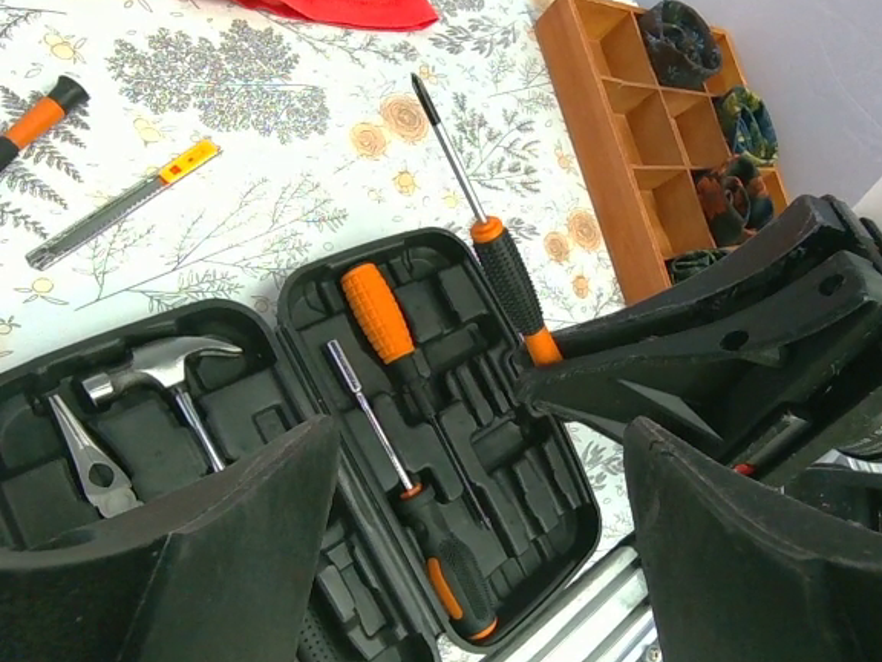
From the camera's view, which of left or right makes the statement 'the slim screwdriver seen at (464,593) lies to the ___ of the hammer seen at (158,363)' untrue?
left

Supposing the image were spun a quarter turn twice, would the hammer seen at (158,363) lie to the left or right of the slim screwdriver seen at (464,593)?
right

